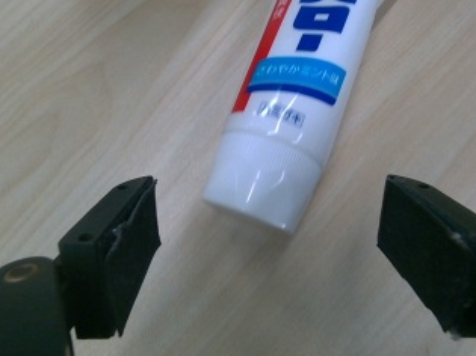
How wide must the gripper open to fit around the white cap? Around 33 millimetres.
Compute the depth of the white cap in camera coordinates. Around 104 millimetres.
In this picture, how far from the camera is the white toothpaste tube? Around 105 millimetres.
